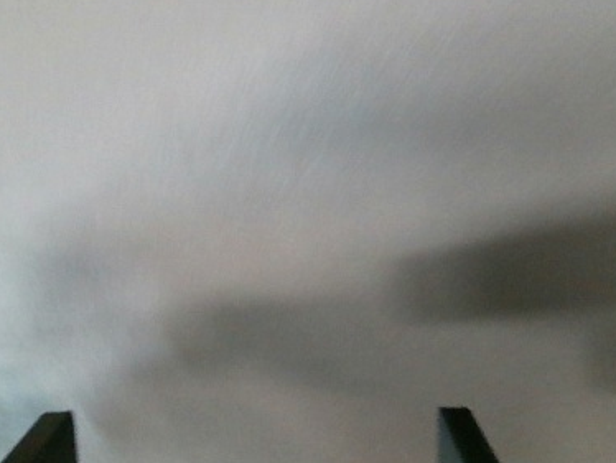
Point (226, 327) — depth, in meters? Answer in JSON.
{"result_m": 0.249}
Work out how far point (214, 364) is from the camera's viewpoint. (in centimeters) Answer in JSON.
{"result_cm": 26.0}
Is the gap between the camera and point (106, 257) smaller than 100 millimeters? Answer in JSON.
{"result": false}
